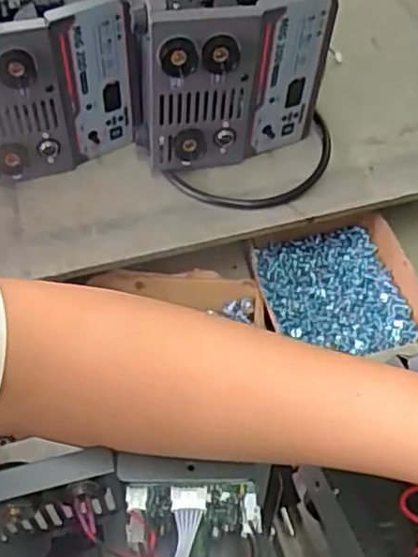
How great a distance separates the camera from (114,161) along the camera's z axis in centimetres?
68.8

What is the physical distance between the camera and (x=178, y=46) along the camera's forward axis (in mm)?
567

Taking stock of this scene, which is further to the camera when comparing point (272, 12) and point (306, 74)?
point (306, 74)

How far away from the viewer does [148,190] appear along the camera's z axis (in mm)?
665

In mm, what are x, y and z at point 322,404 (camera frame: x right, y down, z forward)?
(47, 52, 277)

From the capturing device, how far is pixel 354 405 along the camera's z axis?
0.899 feet

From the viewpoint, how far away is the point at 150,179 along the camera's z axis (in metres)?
0.676

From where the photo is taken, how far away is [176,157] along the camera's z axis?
65.5cm

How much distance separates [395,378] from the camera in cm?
28.8

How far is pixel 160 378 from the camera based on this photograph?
0.293m

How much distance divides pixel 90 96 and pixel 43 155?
0.073 m

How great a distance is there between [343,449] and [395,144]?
0.495 meters

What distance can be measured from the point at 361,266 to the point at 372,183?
0.083m

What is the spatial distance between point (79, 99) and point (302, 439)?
0.450m

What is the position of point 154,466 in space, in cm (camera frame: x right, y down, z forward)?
(-2.7, 9.1, 32.2)

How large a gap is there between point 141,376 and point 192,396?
0.078ft

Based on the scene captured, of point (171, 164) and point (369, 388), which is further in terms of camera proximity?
point (171, 164)

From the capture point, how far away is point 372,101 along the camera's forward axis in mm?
745

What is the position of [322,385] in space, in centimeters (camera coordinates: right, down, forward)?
(4.7, 4.5, 28.1)

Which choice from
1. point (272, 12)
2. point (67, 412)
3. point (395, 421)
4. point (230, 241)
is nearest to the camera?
point (395, 421)

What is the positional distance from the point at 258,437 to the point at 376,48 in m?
0.642

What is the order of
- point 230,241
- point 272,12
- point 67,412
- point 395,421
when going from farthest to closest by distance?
point 230,241 > point 272,12 > point 67,412 > point 395,421

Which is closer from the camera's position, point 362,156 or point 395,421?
point 395,421
